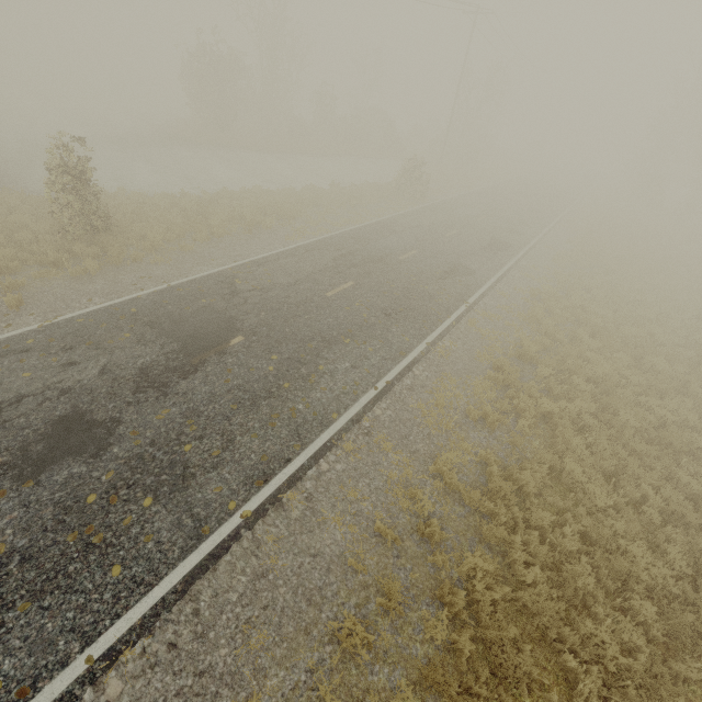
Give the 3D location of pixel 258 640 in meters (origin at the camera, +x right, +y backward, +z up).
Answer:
(-1.28, -4.84, -3.99)

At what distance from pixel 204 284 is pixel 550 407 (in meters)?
10.7

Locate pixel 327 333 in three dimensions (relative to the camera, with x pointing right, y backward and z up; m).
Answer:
(-0.68, -10.17, 0.49)

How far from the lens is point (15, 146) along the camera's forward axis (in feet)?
65.8

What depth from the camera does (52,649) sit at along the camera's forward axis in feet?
14.1

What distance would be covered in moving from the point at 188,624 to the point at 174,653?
308 mm

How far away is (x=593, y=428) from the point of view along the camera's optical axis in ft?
30.2

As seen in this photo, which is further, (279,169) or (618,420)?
(279,169)

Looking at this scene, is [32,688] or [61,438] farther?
[61,438]

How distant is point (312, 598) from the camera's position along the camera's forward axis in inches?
210

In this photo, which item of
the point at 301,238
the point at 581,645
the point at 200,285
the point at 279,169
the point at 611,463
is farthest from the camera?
the point at 279,169

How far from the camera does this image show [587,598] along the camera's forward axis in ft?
19.8

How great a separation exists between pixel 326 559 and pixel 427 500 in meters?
2.04

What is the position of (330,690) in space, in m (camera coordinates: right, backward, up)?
(-0.26, -4.57, -4.42)

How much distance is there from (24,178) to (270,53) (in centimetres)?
2419

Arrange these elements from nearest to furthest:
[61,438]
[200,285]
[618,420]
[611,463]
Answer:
[61,438]
[611,463]
[618,420]
[200,285]

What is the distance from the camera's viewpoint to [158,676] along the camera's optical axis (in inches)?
173

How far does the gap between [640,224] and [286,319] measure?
1337 inches

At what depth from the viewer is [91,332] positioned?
864 centimetres

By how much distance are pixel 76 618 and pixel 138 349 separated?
5.42m

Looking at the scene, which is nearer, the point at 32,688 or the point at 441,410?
the point at 32,688

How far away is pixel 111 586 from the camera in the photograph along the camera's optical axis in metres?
4.87
